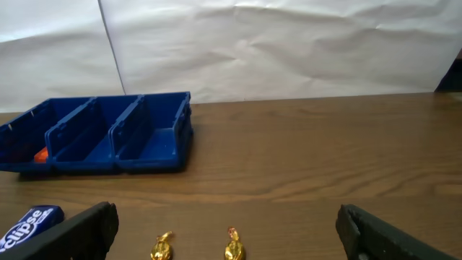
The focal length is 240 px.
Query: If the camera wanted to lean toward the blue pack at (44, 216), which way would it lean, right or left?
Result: left
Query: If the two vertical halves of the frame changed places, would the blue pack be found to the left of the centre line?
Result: no
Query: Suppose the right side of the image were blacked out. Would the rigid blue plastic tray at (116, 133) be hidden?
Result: no
